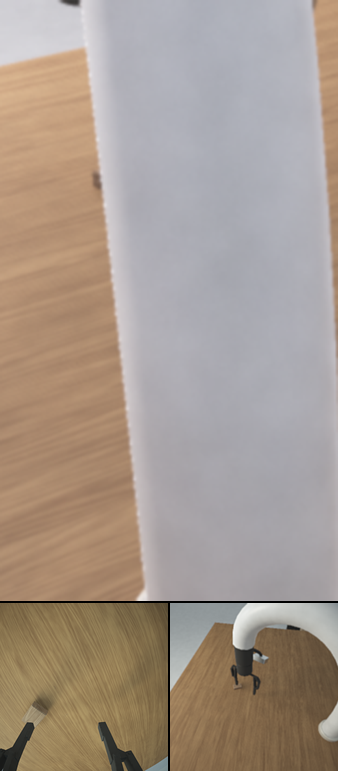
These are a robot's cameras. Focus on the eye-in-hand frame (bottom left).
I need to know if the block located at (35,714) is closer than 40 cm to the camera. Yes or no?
yes
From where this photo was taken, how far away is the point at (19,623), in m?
0.109
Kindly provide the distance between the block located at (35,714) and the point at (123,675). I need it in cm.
14.7
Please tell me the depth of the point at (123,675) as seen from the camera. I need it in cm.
15.2
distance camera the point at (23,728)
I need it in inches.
4.7
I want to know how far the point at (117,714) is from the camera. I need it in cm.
17.6
